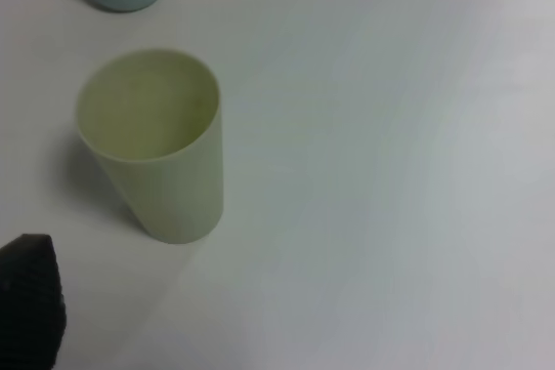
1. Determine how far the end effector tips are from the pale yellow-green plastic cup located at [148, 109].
Approximately 26.9 cm.
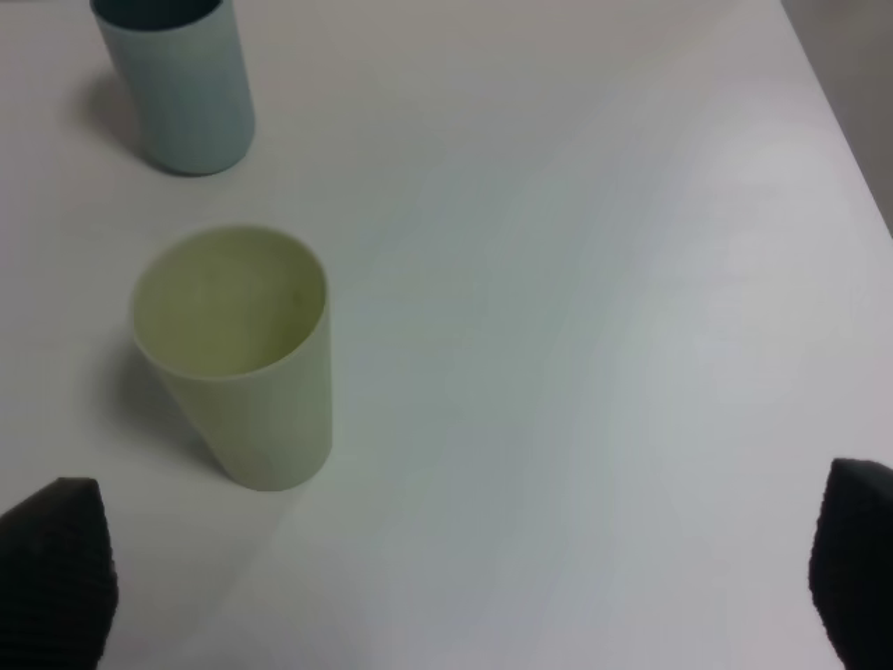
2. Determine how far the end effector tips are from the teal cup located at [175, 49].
Approximately 38.1 cm.
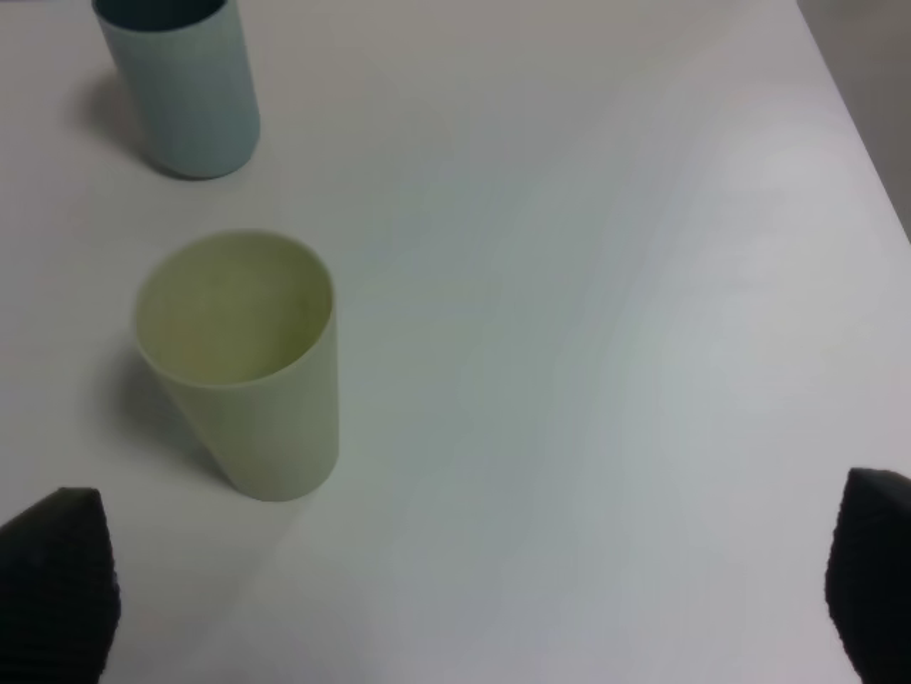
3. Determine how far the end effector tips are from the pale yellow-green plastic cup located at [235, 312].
Approximately 26.8 cm.
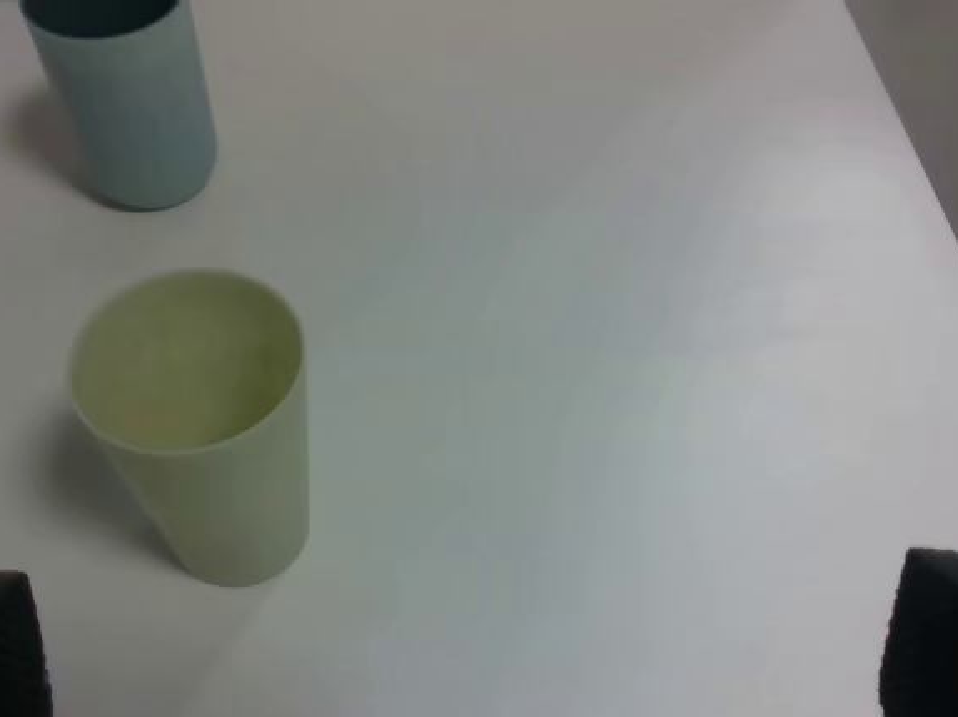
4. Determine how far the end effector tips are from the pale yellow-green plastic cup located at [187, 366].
Approximately 26.8 cm.
